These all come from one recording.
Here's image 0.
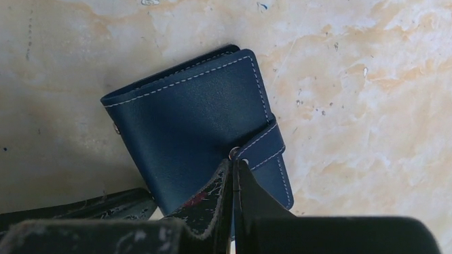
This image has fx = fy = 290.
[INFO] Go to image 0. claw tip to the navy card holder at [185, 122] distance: 3.3 cm
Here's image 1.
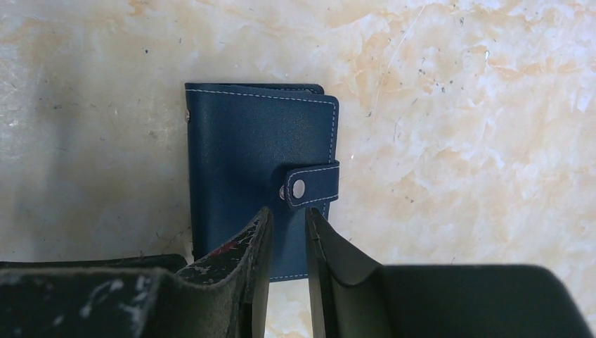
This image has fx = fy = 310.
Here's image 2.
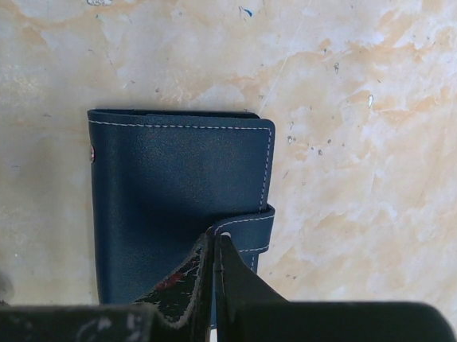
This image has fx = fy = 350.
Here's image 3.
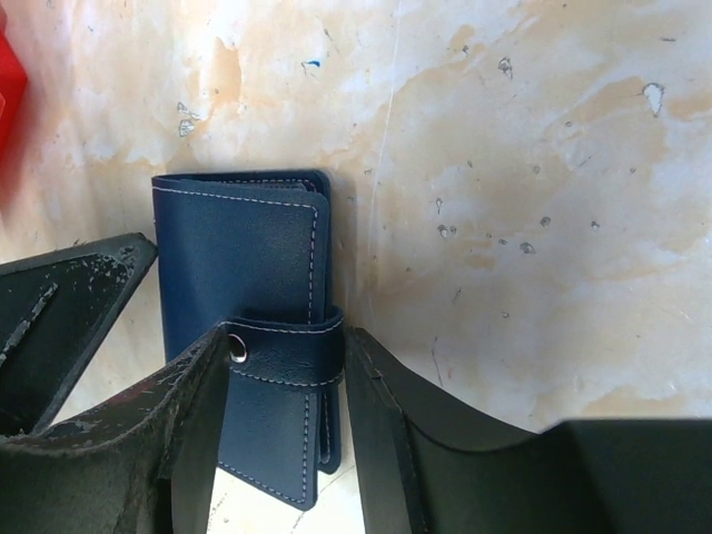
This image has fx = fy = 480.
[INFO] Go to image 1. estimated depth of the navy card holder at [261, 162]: 15.5 cm
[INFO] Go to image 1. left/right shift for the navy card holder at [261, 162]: 1.5 cm to the left
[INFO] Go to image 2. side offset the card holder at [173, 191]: 1.7 cm to the left
